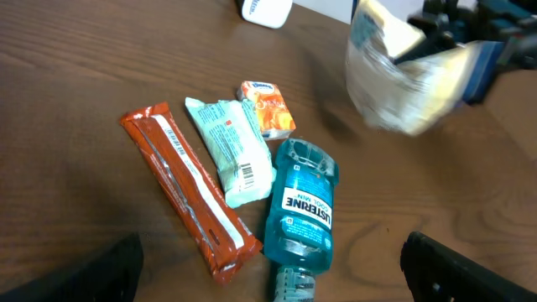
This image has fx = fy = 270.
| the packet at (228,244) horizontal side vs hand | Left |
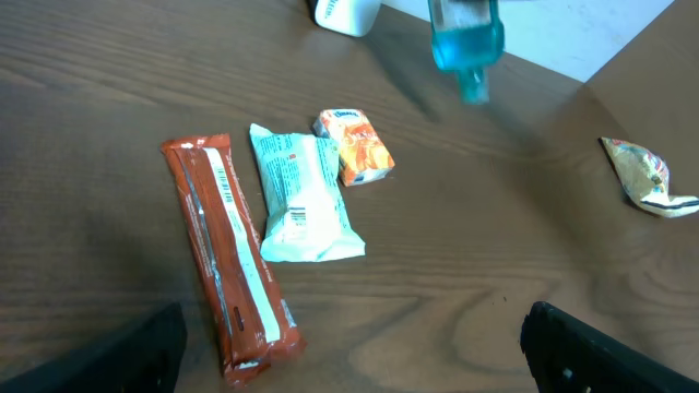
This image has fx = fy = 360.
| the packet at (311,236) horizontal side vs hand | Left |
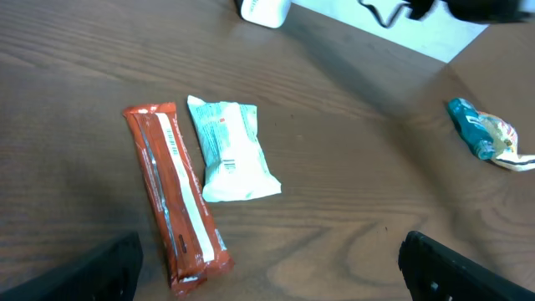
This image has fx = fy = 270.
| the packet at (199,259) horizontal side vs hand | Left |
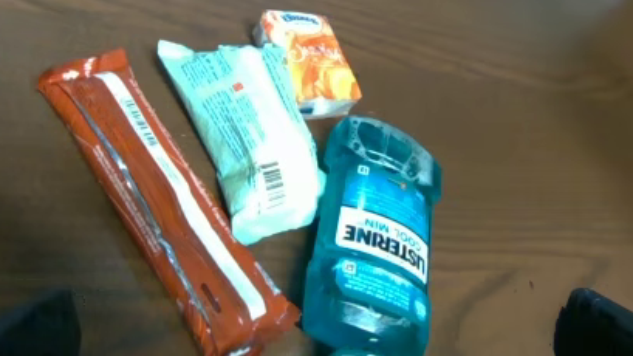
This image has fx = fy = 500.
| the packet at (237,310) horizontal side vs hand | Left |
